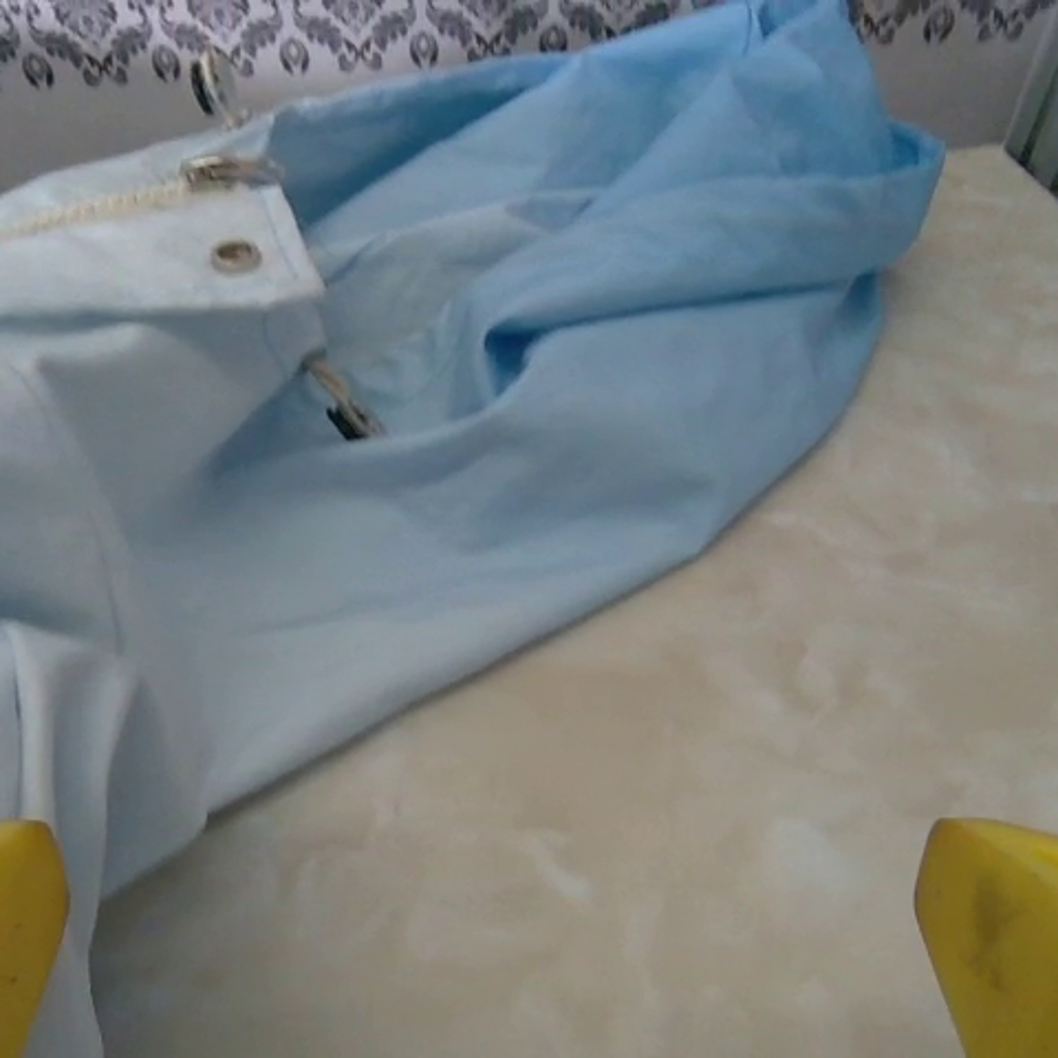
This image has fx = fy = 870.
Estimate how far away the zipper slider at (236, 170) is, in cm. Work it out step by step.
True size ≈ 2.5 cm
Edges: (181, 175), (278, 167)
Apparent size = √((278 − 181)² + (175 − 167)²) = 97 px
Depth = focal length × true size / apparent size = 870 × 2.5 / 97 = 22.4 cm
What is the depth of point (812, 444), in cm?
25.2
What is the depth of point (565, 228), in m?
0.271
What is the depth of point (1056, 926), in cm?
7.3
